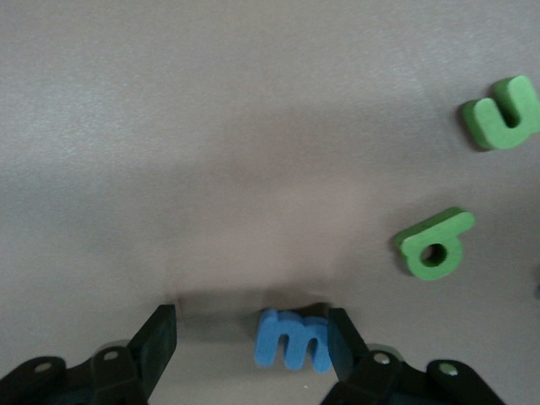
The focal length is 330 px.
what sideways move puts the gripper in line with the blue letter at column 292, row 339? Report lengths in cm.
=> right 1.9 cm
